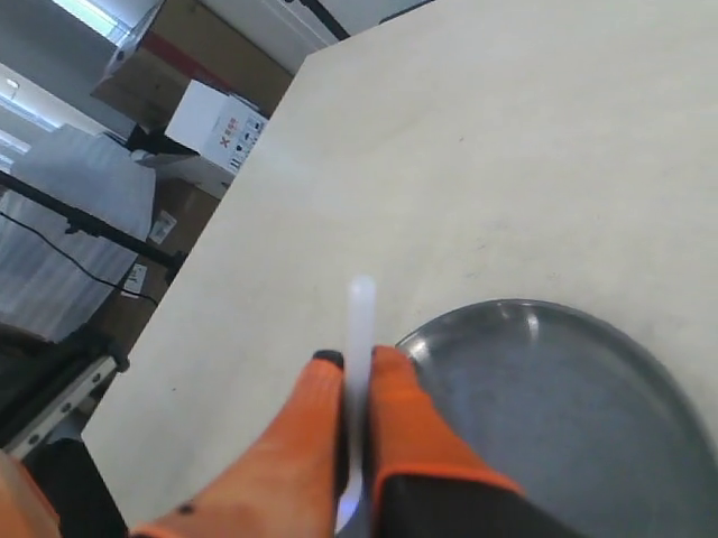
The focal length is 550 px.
Out of the beige desk at (484, 146) and the white box at (213, 124), which is closer in? Should be the beige desk.
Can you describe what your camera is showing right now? My orange gripper is holding a thin white stick near a round dark grey dish on a pale tabletop, with boxes in the background.
Given 0.2 m, is the plate at (582, 426) nearer the camera than that? Write 1 for yes and 0 for no. 0
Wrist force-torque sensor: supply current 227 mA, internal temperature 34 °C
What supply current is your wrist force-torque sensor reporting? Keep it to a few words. 227 mA
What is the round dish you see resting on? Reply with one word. Table
Length of the straight line joining the plate at (582, 426) and the white box at (213, 124)? Roughly 1.726 m in a straight line.
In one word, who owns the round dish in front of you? Unknown
